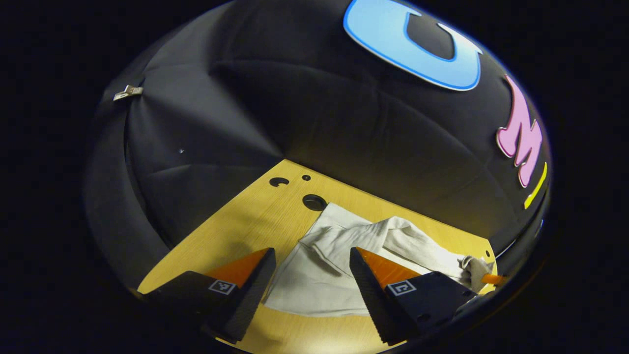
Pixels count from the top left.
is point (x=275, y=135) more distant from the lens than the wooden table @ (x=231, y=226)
Yes.
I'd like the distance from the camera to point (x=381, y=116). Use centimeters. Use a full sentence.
From where the picture was taken, point (x=381, y=116) is about 25.6 cm away.
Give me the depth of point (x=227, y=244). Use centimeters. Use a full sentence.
Relative to the camera, point (x=227, y=244) sits at a depth of 19.1 cm.
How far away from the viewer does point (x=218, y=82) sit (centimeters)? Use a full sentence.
Point (x=218, y=82) is at a depth of 26.0 cm.
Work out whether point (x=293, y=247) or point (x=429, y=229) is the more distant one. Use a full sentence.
Out of point (x=293, y=247) and point (x=429, y=229), the one further from the camera is point (x=429, y=229).
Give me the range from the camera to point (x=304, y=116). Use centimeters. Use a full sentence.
Point (x=304, y=116) has a depth from the camera of 31.8 cm.
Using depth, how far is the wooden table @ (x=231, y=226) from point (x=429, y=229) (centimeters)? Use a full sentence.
The distance of the wooden table @ (x=231, y=226) from point (x=429, y=229) is about 51.4 cm.
